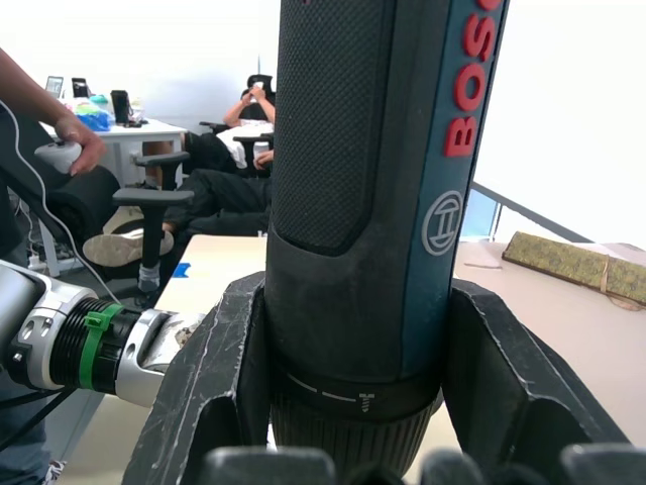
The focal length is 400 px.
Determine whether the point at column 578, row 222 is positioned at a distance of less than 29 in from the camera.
Nope.
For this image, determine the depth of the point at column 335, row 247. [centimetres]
6.3 cm.
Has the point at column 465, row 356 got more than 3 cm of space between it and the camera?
Yep.
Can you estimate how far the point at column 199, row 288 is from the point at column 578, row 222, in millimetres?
906 mm.
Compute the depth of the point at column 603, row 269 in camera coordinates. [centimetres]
55.1 cm.
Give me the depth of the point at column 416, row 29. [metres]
0.053 m.
